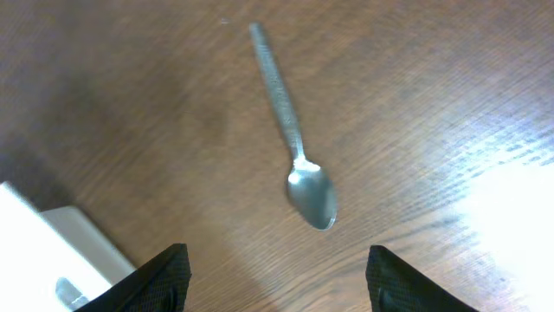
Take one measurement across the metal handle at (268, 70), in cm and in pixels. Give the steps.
Physical size ≈ 9.0 cm
Endpoints: (251, 23), (302, 159)
Apparent size = √((302 − 251)² + (159 − 23)²) = 145 px
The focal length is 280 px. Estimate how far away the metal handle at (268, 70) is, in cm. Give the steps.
Depth = focal length × physical size ÷ apparent size = 280 × 9.0 ÷ 145 = 17.4 cm
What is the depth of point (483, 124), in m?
0.17
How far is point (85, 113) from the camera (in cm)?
19.9
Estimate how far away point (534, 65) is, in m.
0.16
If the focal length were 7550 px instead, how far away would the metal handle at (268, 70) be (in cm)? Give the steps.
Depth = focal length × physical size ÷ apparent size = 7550 × 9.0 ÷ 145 = 468.6 cm
